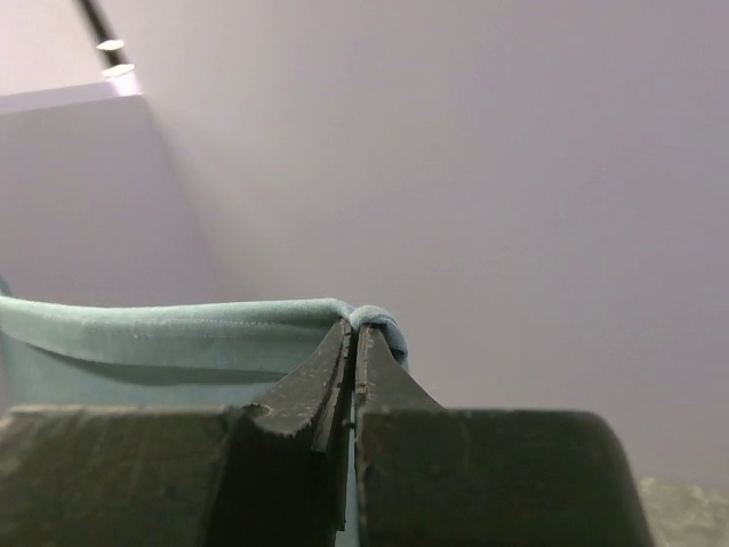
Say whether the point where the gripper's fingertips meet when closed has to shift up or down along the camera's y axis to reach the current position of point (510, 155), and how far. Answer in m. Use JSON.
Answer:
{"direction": "up", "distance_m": 0.190}

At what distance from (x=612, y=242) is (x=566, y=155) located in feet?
0.477

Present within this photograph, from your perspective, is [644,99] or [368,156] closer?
[644,99]

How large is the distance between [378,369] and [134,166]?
3.328ft

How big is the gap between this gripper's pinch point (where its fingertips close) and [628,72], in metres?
0.586

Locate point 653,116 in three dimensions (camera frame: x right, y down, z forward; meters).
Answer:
(0.357, -0.197, 0.565)

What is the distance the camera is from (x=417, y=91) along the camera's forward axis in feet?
2.240

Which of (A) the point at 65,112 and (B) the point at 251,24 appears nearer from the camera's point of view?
(B) the point at 251,24

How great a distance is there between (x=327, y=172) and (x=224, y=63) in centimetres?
27.2

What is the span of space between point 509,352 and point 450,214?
28.0 cm

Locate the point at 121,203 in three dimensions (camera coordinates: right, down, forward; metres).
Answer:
(-0.523, -0.141, 0.919)

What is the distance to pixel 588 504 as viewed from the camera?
1.15 inches

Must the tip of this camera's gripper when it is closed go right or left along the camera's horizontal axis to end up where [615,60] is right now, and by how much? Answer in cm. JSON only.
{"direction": "right", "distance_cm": 30.9}

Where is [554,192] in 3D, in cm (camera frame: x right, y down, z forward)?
(26.6, -11.7, 65.8)

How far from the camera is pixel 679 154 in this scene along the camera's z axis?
570mm

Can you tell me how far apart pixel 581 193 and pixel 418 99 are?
11.00 inches

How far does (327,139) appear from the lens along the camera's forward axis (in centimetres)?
78.8

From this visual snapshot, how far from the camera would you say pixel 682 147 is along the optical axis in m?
0.566

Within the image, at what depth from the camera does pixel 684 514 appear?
2.338 feet

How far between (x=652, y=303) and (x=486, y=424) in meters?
0.757

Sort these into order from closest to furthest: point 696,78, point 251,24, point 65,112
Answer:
point 696,78
point 251,24
point 65,112

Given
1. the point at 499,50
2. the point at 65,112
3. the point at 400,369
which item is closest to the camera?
the point at 400,369

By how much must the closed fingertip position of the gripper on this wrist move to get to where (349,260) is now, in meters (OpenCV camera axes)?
(-0.043, -0.040, 0.735)

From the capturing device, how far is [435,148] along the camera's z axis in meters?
0.708

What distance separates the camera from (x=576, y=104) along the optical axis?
23.49 inches

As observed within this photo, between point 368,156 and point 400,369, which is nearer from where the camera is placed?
point 400,369

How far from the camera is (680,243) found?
0.613 meters
